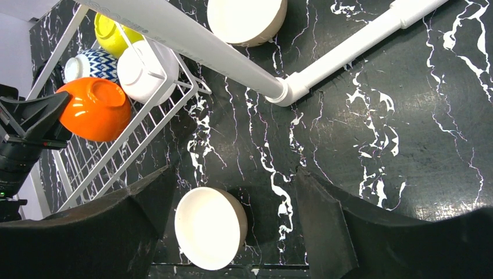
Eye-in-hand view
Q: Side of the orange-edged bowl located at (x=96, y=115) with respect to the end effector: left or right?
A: Confirmed: left.
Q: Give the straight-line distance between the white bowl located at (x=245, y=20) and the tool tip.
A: It's 26.8 cm.
